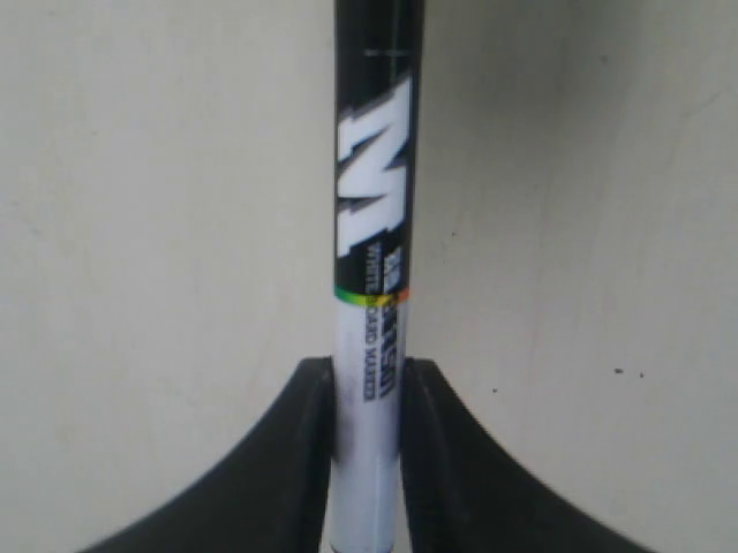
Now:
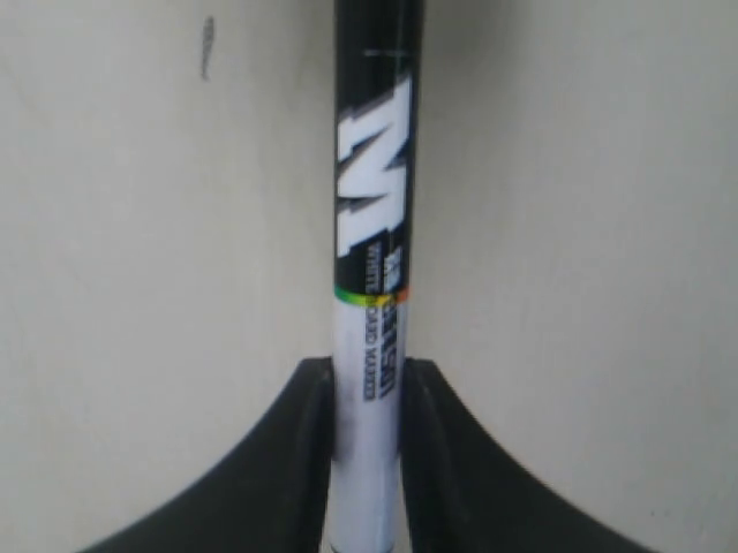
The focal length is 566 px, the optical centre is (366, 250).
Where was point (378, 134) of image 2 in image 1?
moved
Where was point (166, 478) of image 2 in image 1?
out of view
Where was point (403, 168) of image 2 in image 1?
moved
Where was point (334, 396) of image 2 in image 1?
on the gripper
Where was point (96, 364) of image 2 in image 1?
out of view
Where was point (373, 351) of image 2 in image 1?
moved
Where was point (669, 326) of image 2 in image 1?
out of view
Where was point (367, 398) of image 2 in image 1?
moved
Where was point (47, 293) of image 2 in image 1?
out of view
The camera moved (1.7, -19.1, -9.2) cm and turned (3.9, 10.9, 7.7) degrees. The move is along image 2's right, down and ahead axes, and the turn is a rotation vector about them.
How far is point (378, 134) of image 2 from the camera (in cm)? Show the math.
In image 1: it moved, so can't triangulate
Depth by eye ≈ 8.4 cm
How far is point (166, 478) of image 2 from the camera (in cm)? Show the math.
In image 1: out of view, so can't triangulate
Depth by eye ≈ 18.5 cm
